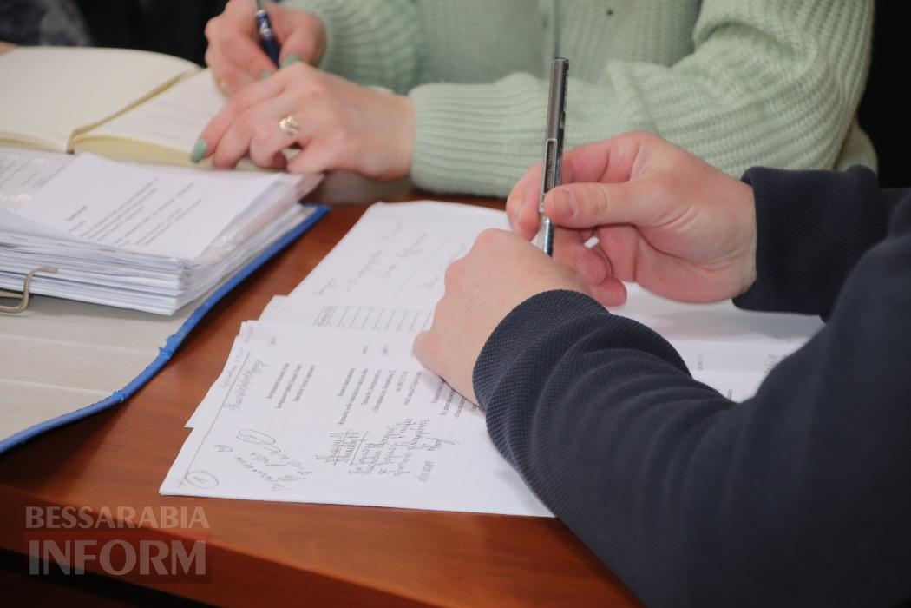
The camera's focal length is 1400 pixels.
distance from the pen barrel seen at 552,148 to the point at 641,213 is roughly 3 inches
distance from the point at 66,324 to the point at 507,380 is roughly 12 inches
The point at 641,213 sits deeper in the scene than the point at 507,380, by 6 inches.
